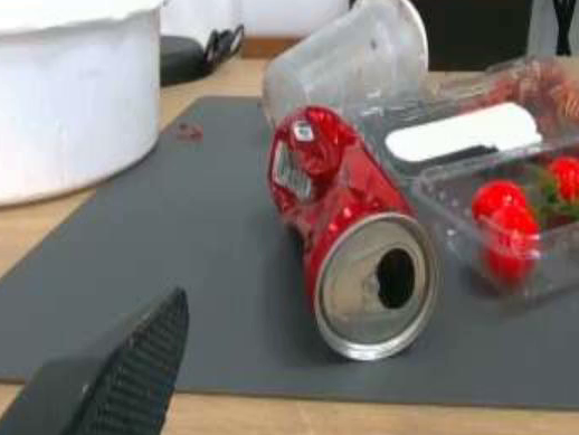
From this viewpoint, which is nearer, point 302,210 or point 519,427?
point 519,427

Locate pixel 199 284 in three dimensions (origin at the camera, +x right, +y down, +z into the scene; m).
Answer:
(-0.045, 0.027, 0.293)

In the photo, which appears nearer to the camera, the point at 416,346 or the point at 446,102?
the point at 416,346

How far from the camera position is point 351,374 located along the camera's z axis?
0.743ft

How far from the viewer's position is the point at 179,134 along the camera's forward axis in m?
0.50

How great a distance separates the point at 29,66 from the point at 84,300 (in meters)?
0.13

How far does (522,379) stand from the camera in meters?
0.21

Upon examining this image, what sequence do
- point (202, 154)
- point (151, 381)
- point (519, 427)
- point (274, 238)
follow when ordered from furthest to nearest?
point (202, 154) > point (274, 238) > point (519, 427) > point (151, 381)

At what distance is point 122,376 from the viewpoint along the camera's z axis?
9.3 centimetres

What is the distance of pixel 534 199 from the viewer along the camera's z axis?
0.31 metres

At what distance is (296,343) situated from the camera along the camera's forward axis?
245 millimetres

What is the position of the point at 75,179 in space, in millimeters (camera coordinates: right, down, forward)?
(-145, -19, 399)

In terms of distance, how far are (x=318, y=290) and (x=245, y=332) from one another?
5.2cm

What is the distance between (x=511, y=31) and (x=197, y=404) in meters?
0.59

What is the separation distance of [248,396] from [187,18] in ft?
2.27

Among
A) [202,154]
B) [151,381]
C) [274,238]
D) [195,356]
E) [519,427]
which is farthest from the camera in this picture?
[202,154]

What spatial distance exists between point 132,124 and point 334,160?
7.56 inches

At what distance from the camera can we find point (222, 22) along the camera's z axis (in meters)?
0.83

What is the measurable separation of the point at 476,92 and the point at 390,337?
249 millimetres

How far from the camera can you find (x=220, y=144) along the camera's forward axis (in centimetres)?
47.8

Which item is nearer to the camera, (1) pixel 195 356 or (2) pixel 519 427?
(2) pixel 519 427

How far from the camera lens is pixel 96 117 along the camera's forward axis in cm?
39.5

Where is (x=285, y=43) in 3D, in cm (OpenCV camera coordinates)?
(-0.3, -18.2, 77.8)
